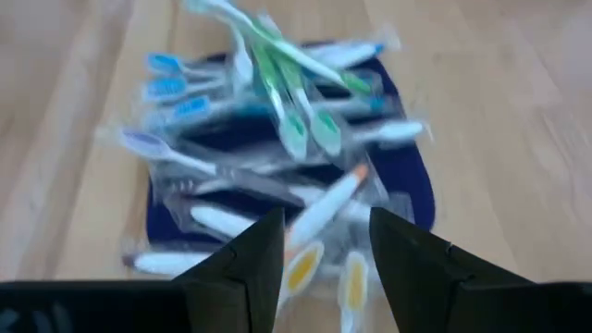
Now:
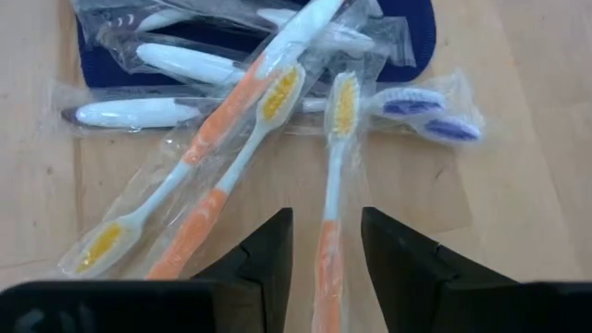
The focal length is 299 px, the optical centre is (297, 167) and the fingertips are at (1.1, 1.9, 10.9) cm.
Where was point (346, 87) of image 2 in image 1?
[357, 269]
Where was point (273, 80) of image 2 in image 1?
[298, 253]
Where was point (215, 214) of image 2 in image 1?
out of view
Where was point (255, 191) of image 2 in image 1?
out of view
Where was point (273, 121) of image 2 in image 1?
[295, 290]
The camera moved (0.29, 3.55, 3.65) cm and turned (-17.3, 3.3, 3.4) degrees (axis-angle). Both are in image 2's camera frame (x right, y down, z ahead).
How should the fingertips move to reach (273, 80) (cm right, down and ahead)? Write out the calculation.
In image 1: (298, 253)
Lens distortion: small
Corrected for the turn = (298, 253) rotated by (17.3, -3.3, -3.4) degrees = (283, 161)
Disparity in y = 161 − 80 = 81 px
Pixels from centre = 161 − 167 = -6 px
Depth = (focal length × move down − pixels from centre × move ahead) ÷ disparity = (299 × 3.55 − (-6) × 3.65) ÷ 81 = (1061.45 − (-21.9)) ÷ 81 = 1083.35 ÷ 81 = 13.4 cm
Right of the camera = (x − centre x) × depth ÷ focal length = (273 − 297) × 13.4 ÷ 299 = -1.1 cm
Down from the camera = (y − centre y) × depth ÷ focal length = (80 − 167) × 13.4 ÷ 299 = -3.9 cm
Offset = (right, down, depth) − fingertips = (-1.1, -3.9, 13.4) − (1.1, 1.9, 10.9) = (-2.2, -5.8, 2.5) cm
Is that point where the fingertips would close? no
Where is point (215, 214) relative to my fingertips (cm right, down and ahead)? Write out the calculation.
In image 1: out of view, so can't triangulate
Depth by eye ≈ 13.7 cm
Right of the camera = (x − centre x) × depth ÷ focal length = (215 − 297) × 13.7 ÷ 299 = -3.8 cm
Down from the camera = (y − centre y) × depth ÷ focal length = (214 − 167) × 13.7 ÷ 299 = 2.2 cm
Offset = (right, down, depth) − fingertips = (-3.8, 2.2, 13.7) − (1.1, 1.9, 10.9) = (-4.9, 0.3, 2.8) cm
Is that point where the fingertips would close? no
